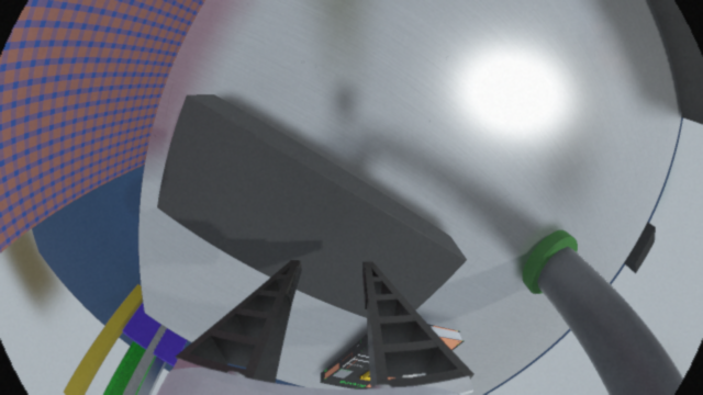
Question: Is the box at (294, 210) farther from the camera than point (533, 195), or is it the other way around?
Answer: Point (533, 195)

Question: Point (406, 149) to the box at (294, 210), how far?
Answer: 92 mm

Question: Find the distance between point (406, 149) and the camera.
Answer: 170 mm

